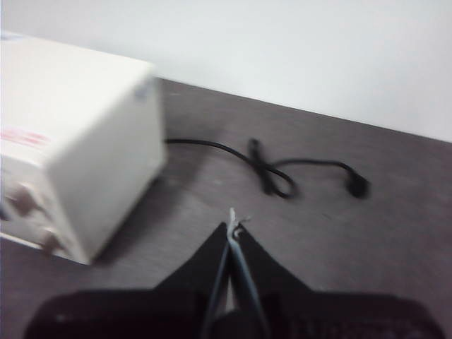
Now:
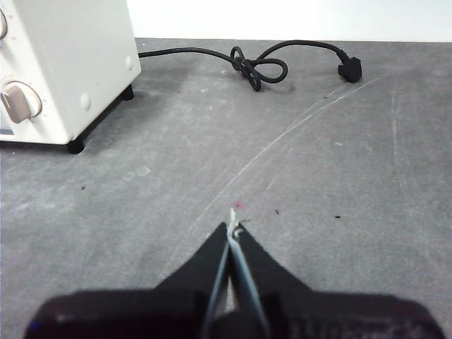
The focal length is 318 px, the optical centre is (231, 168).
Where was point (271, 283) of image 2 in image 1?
on the gripper
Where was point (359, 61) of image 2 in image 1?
[365, 180]
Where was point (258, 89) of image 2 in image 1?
[269, 193]
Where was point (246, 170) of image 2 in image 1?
hidden
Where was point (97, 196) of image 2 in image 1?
hidden
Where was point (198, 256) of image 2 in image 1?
on the gripper
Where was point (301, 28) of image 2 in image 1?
[325, 105]
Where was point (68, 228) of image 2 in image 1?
out of view
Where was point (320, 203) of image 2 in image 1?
out of view
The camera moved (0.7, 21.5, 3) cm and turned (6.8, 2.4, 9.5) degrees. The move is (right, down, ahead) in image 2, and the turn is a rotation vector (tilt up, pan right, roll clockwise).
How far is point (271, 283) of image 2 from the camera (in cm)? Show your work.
Same point in image 1: it moves with the camera, so can't triangulate
Estimated depth ~ 8.2 cm
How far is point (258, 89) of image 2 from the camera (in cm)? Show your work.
Same point in image 1: (269, 193)
Lens distortion: small
Corrected for the turn = (269, 193) rotated by (-6.8, -2.4, -9.5) degrees = (263, 226)
Disparity in y = 226 - 89 = 137 px
Pixels from centre = 226 - 168 = 58 px
Depth = (focal length * move down - pixels from centre * move ahead) / disparity = (318 * 21.5 - 58 * 3) / 137 = (6837 - 174) / 137 = 6663 / 137 = 48.6 cm
